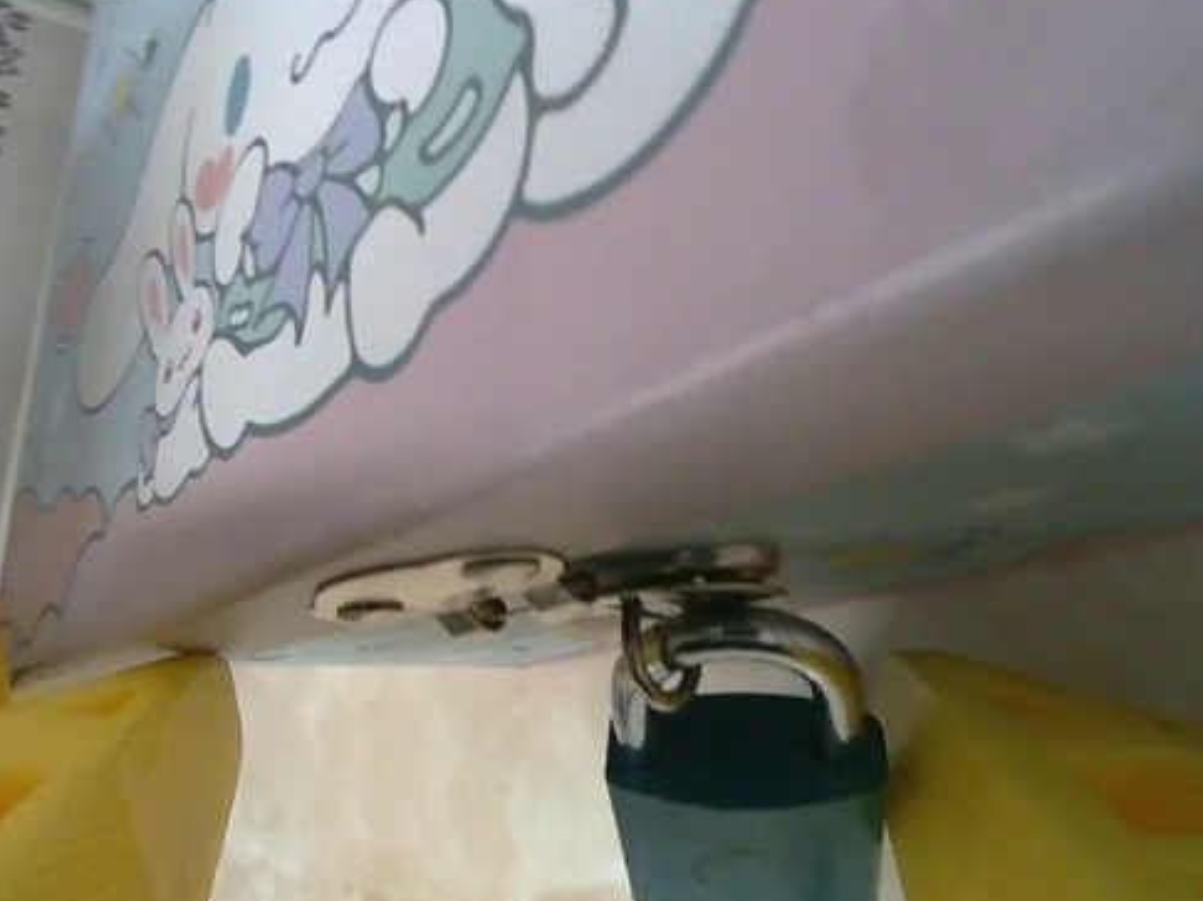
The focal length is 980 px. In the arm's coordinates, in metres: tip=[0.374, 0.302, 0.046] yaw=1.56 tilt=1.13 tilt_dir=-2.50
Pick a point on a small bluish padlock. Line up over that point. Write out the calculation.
Small bluish padlock: at (748, 820)
Where the gripper would land: (812, 698)
Error right in the image: about 0.018 m, ignoring height (the point only appears left of the landing spot because of the viewpoint)
Error up in the image: about -0.009 m
Image right, in the arm's axes = (cos(yaw), sin(yaw)) = (cos(1.56), sin(1.56)) = (0.011, 1.000)
Image up, in the arm's axes = (-sin(yaw), cos(yaw)) = (-1.000, 0.011)
Move = error right * image right + error up * image up = 0.018 * (0.011, 1.000) + (-0.009) * (-1.000, 0.011) = (0.009, 0.018) m
New position = tip + move = (0.374, 0.302) + (0.009, 0.018) = (0.383, 0.320) m
Distance to move = sqrt(0.009^2 + 0.018^2) = 0.02012 m
Lined up before the move (within 0.02 m)? 0.02012 >= 0.02, so no
